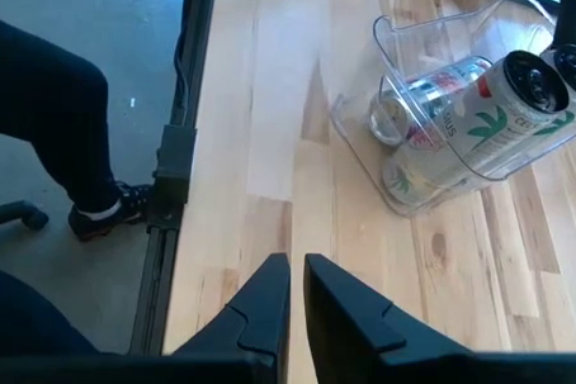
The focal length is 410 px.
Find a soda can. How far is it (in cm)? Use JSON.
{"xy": [513, 103], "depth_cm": 27.3}
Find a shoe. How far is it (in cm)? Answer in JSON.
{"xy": [90, 228], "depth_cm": 108.5}
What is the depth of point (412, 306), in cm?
36.5
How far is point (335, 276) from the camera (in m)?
0.089
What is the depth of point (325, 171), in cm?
39.7
